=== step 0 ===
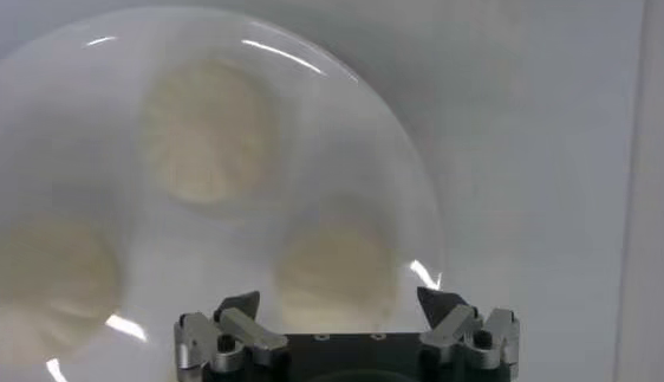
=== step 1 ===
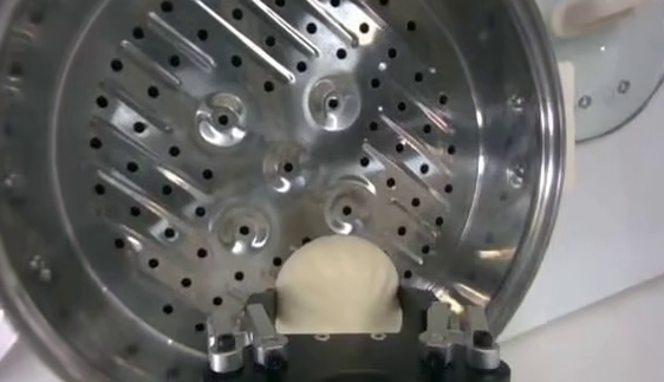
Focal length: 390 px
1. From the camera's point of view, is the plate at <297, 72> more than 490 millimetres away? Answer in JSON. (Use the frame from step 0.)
{"answer": false}
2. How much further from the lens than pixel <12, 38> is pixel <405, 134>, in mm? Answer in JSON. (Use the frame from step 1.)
{"answer_mm": 108}
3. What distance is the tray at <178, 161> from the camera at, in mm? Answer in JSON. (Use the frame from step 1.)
{"answer_mm": 246}
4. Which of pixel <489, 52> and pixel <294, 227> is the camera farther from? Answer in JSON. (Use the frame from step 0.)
{"answer": "pixel <489, 52>"}
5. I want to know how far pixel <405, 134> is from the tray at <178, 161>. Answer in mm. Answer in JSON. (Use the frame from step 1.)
{"answer_mm": 152}
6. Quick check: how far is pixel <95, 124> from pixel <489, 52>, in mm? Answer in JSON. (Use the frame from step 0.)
{"answer_mm": 275}
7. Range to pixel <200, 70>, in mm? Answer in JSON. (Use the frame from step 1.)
{"answer_mm": 240}
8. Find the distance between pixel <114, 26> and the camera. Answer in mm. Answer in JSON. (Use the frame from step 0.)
{"answer_mm": 214}
